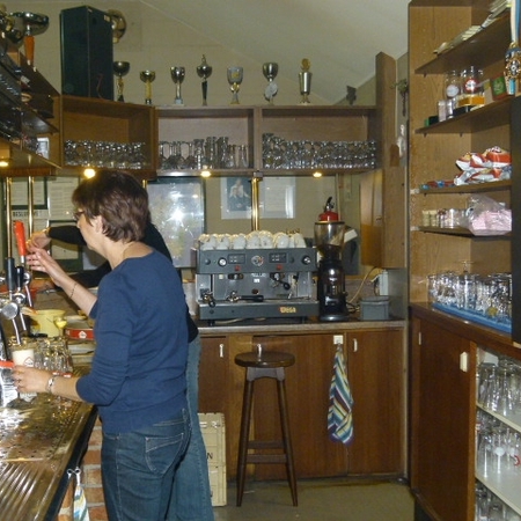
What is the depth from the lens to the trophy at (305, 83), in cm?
440.2
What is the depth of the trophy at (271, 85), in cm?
438.9
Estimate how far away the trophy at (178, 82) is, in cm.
435.2
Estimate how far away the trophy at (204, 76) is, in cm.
436.1
